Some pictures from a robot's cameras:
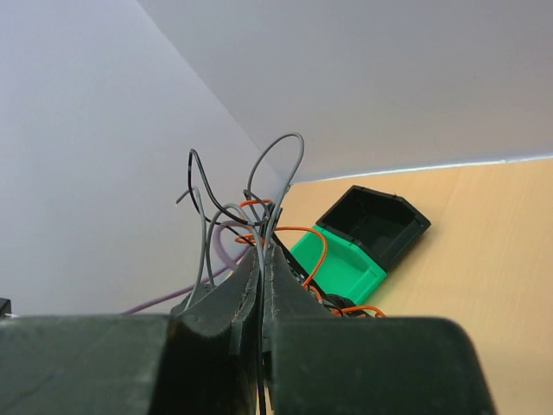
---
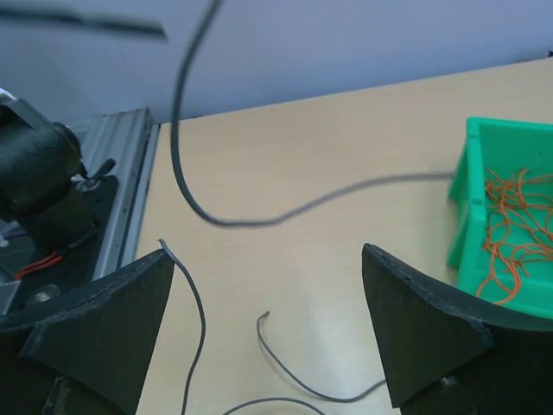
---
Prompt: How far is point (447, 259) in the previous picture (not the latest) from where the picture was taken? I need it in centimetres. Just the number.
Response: 55

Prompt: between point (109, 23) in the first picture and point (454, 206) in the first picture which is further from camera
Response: point (109, 23) in the first picture

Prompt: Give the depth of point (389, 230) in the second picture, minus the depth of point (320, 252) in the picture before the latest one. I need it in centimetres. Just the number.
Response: -35

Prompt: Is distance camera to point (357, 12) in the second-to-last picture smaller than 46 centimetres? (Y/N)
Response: N.

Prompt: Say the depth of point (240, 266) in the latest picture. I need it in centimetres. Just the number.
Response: 33

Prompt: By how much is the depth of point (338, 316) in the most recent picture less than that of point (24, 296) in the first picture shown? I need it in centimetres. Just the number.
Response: 39

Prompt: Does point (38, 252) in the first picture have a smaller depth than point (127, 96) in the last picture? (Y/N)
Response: N.

